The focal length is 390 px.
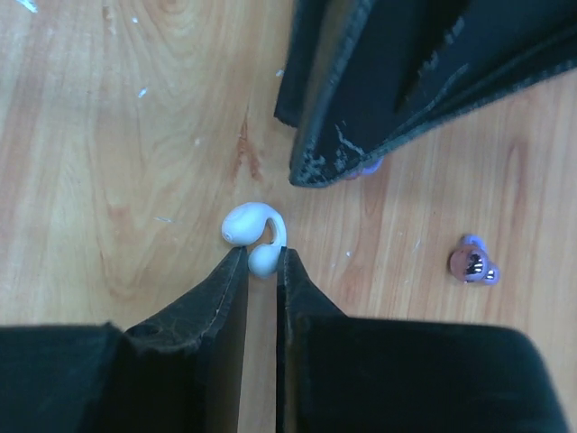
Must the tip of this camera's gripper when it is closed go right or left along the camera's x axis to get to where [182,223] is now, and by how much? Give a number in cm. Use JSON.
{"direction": "left", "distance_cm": 2.7}

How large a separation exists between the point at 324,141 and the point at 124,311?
0.300 ft

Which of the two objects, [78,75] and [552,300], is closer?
[78,75]

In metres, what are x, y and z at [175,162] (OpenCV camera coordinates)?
(-0.042, -0.020, 0.140)

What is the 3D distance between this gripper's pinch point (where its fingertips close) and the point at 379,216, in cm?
6.5

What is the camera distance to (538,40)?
93mm

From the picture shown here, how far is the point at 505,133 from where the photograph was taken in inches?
8.51

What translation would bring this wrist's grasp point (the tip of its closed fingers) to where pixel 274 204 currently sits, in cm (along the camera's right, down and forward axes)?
(0.7, -2.2, 0.9)

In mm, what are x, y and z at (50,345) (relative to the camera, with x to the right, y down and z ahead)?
(-21, 11, 33)

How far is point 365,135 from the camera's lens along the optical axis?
0.355 ft

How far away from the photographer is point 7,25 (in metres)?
0.116

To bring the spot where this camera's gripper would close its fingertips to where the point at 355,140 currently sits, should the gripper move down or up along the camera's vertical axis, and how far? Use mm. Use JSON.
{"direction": "up", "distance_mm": 38}

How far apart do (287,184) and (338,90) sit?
0.068 m

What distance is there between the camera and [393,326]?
0.113 feet

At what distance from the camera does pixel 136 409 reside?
39 millimetres

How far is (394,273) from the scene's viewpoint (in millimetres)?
187

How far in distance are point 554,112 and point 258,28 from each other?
189mm

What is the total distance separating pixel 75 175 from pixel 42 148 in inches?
0.50

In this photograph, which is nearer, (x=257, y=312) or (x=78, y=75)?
(x=257, y=312)

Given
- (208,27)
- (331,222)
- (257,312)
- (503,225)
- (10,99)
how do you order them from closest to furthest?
(257,312)
(10,99)
(208,27)
(331,222)
(503,225)

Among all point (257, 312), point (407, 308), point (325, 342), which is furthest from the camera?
point (407, 308)

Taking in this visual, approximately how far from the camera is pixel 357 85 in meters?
0.096

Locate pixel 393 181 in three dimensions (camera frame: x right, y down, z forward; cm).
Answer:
(4.9, -1.6, 18.4)

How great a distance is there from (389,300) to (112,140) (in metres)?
0.139

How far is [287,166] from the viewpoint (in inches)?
6.30

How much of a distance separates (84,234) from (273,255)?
6.6 centimetres
